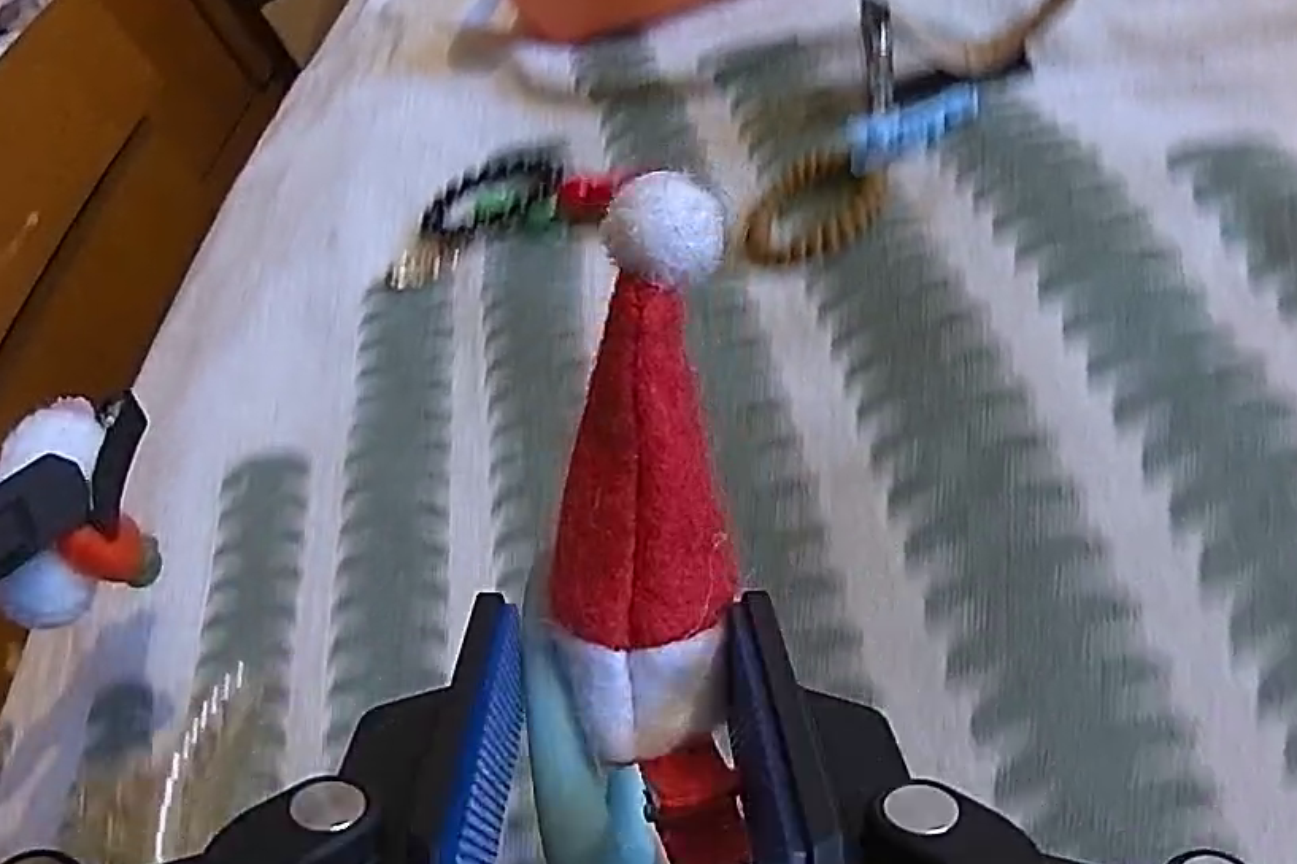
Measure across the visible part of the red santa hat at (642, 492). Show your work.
Real size ≈ 6.7 cm
Edges: (642, 177), (642, 759)
Size in the image = 759 - 177 = 582 px
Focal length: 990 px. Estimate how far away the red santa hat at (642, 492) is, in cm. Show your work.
Depth = focal length * real size / size in the image = 990 * 6.7 / 582 = 11.4 cm
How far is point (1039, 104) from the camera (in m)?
0.33
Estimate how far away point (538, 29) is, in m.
0.53
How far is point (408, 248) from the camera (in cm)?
45.4
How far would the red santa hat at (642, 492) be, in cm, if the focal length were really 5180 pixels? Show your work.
Depth = focal length * real size / size in the image = 5180 * 6.7 / 582 = 59.6 cm
